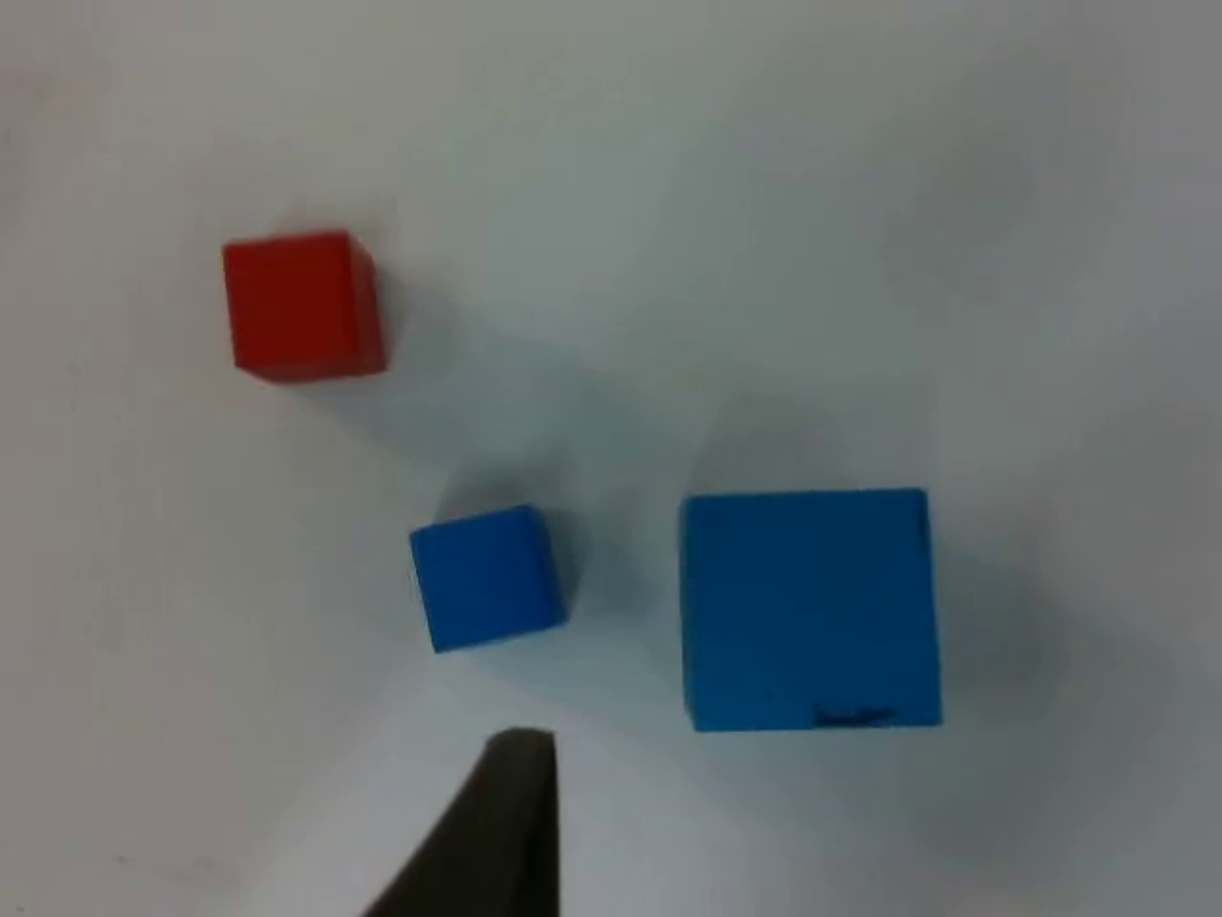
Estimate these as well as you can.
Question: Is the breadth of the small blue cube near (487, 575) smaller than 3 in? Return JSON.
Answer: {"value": true}

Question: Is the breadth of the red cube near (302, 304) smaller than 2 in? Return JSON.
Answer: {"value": true}

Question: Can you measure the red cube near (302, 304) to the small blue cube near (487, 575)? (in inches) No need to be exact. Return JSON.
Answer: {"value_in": 3}

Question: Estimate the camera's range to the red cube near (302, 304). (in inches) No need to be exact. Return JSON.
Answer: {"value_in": 11}

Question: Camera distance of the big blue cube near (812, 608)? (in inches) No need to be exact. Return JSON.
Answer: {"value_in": 9}

